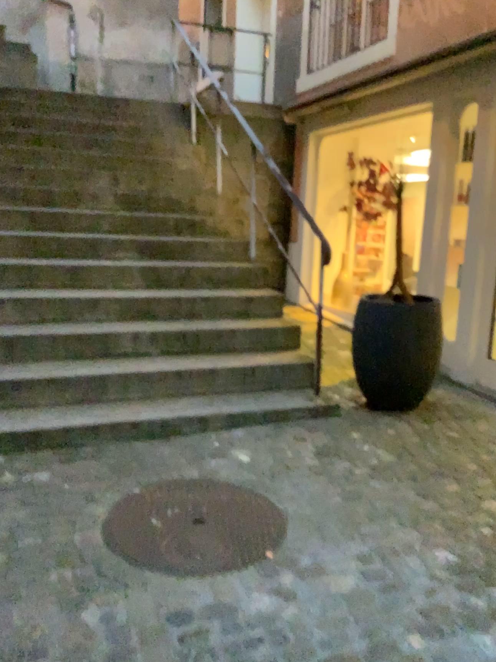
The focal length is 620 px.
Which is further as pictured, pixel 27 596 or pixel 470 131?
pixel 470 131

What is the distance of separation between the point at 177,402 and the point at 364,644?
1.87 m

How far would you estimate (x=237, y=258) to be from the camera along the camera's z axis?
15.5ft

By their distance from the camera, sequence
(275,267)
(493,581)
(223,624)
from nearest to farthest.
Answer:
(223,624), (493,581), (275,267)

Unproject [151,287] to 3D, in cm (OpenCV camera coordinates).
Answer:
(-66, -30, 423)

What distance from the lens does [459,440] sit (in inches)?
134

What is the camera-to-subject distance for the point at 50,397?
11.1 ft

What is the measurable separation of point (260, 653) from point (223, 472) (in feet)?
3.93

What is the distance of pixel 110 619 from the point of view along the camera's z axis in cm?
191

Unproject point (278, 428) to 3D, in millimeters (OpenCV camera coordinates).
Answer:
(167, 543, 3453)

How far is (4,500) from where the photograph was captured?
2.61 metres

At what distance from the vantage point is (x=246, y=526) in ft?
8.20

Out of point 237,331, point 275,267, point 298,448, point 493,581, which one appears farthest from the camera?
point 275,267

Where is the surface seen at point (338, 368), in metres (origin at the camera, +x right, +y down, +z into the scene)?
(0.65, 0.27, 4.45)

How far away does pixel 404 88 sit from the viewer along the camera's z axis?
4614mm

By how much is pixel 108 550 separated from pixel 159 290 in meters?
2.22

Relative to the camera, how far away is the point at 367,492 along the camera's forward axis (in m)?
2.80

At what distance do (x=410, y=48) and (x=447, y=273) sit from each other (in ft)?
5.74

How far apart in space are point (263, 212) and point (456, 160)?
1.43 metres

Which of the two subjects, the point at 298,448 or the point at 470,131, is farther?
the point at 470,131

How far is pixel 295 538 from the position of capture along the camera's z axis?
2.43 m

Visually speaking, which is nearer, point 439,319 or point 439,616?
point 439,616

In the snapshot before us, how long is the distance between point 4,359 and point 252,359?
1.44 m
